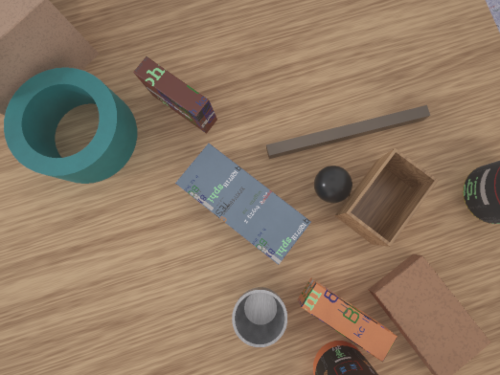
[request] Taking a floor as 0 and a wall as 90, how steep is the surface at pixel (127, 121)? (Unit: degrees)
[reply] 90°
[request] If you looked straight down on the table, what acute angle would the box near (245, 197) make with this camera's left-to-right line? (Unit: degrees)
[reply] 38°
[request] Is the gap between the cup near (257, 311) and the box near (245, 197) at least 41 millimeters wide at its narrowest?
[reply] no
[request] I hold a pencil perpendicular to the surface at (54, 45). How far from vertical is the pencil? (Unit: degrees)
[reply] 90°
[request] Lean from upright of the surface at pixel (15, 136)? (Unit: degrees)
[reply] 90°
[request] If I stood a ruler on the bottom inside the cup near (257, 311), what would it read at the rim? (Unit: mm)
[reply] 39 millimeters
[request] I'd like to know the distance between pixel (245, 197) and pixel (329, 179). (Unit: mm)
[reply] 86 millimeters
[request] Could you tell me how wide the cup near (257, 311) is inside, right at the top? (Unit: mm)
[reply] 46 millimeters
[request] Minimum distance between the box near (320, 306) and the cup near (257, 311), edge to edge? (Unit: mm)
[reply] 14 millimeters
